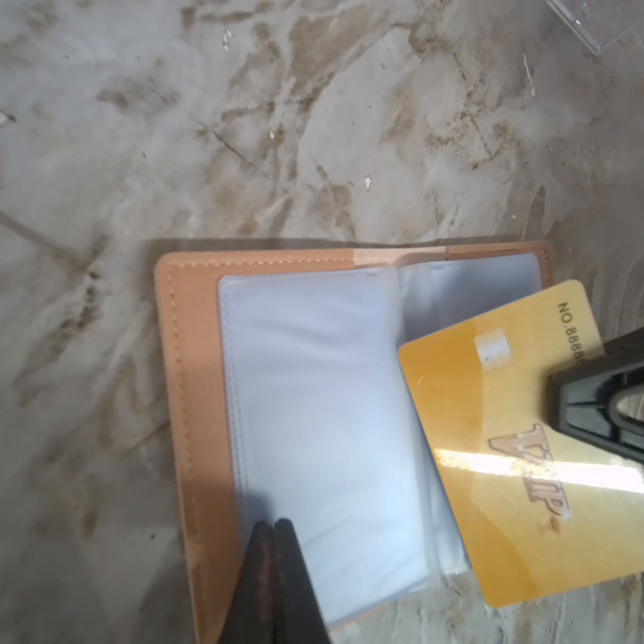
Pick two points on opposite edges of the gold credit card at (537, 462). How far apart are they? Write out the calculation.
Actual size ≈ 8.5 cm
Endpoints: (487, 312), (579, 587)
Size in the image = √((579 − 487)² + (587 − 312)²) = 290 px
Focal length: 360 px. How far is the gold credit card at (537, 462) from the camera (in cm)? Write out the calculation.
Depth = focal length × actual size / size in the image = 360 × 8.5 / 290 = 10.6 cm
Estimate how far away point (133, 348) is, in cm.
9.0
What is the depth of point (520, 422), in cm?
11.1
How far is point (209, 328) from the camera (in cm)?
9.6
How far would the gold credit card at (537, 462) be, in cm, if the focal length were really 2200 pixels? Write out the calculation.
Depth = focal length × actual size / size in the image = 2200 × 8.5 / 290 = 64.5 cm
